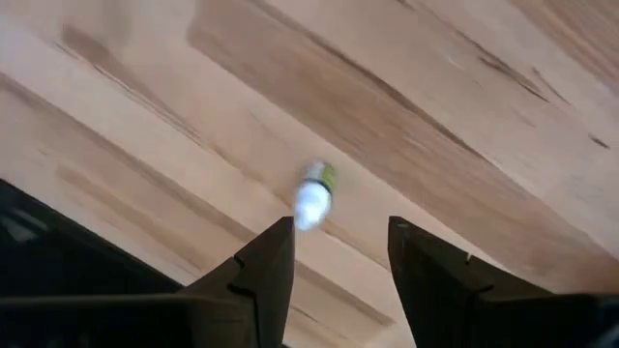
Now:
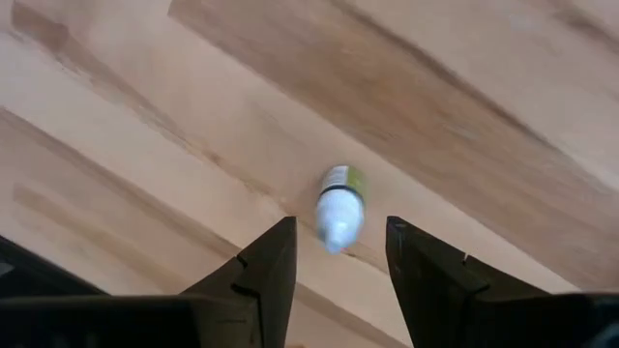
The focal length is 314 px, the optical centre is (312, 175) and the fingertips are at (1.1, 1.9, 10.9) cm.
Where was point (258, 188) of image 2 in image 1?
[252, 175]
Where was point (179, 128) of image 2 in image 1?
[192, 127]
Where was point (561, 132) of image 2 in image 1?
[486, 145]
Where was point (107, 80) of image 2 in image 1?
[137, 89]
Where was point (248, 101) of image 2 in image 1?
[245, 109]
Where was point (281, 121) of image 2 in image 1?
[272, 126]
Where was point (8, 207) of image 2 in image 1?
[52, 182]
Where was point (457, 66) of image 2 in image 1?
[404, 89]
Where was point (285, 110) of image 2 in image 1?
[275, 118]
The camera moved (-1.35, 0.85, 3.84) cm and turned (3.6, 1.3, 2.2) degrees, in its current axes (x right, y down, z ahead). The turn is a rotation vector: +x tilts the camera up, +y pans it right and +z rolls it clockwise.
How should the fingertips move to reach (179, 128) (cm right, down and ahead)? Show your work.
In image 1: (192, 127)
Lens distortion: small
Corrected for the turn = (192, 127) rotated by (-3.6, -1.3, -2.2) degrees = (183, 151)
Disparity in y = 151 - 128 = 23 px
Pixels from centre = 151 - 175 = -24 px
Depth = (focal length · move down - pixels from centre · move ahead) / disparity = (314 · 0.85 - (-24) · 3.84) / 23 = (266.9 - (-92.16)) / 23 = 359.06 / 23 = 15.6 cm
Right of the camera = (x - centre x) · depth / focal length = (179 - 312) · 15.6 / 314 = -6.6 cm
Down from the camera = (y - centre y) · depth / focal length = (128 - 175) · 15.6 / 314 = -2.3 cm
Offset = (right, down, depth) - fingertips = (-6.6, -2.3, 15.6) - (1.1, 1.9, 10.9) = (-7.7, -4.2, 4.7) cm
Would the fingertips close on that exact spot? no
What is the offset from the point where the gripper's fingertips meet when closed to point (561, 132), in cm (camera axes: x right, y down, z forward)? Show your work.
In image 1: (486, 145)
Lens distortion: small
Corrected for the turn = (486, 145) rotated by (-3.6, -1.3, -2.2) degrees = (475, 159)
Disparity in x = 475 - 561 = -86 px
Pixels from centre = 475 - 312 = 163 px
Depth = (focal length · move right - pixels from centre · move ahead) / disparity = (314 · (-1.35) - 163 · 3.84) / (-86) = (-423.9 - 625.92) / (-86) = -1049.82 / (-86) = 12.2 cm
Right of the camera = (x - centre x) · depth / focal length = (561 - 312) · 12.2 / 314 = 9.7 cm
Down from the camera = (y - centre y) · depth / focal length = (132 - 175) · 12.2 / 314 = -1.7 cm
Offset = (right, down, depth) - fingertips = (9.7, -1.7, 12.2) - (1.1, 1.9, 10.9) = (8.6, -3.6, 1.3) cm
Would the fingertips close on that exact spot? no
